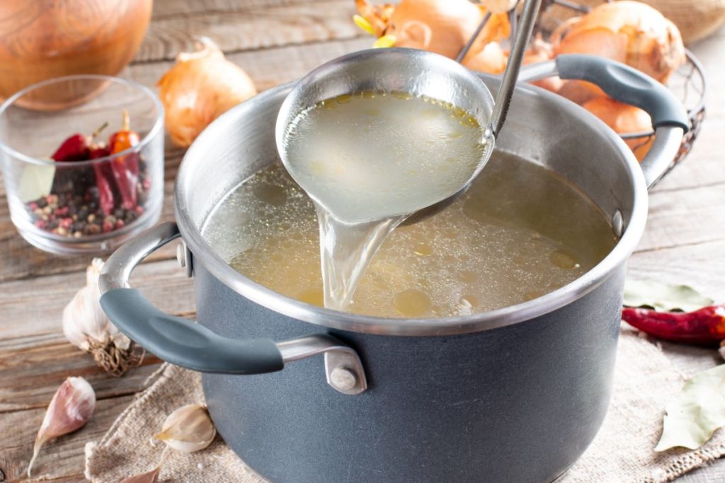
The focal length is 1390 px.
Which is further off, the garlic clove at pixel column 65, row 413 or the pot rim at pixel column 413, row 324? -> The garlic clove.
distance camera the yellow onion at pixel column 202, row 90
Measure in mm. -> Approximately 807 mm.
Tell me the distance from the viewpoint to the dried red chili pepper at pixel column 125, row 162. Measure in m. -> Roughly 0.761 m from the viewpoint.
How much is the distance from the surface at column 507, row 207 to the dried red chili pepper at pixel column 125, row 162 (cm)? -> approx 21.8 cm
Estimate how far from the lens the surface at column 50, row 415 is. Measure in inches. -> Maybe 25.8 in.
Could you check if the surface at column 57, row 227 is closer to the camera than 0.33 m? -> No
